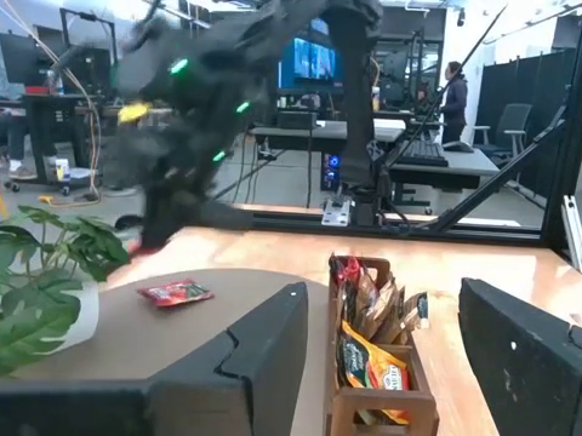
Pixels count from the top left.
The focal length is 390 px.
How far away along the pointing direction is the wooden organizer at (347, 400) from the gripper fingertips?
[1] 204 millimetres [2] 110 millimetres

2

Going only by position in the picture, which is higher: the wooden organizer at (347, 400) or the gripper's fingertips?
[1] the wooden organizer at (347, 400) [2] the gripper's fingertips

2

